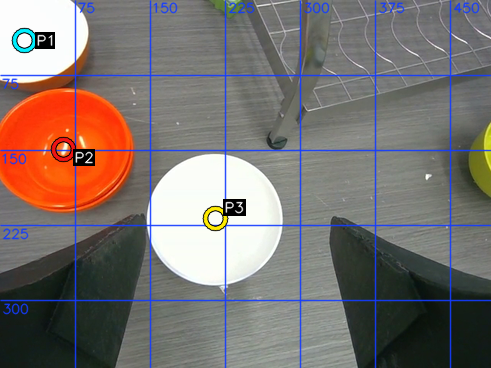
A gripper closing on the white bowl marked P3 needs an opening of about 118 mm.
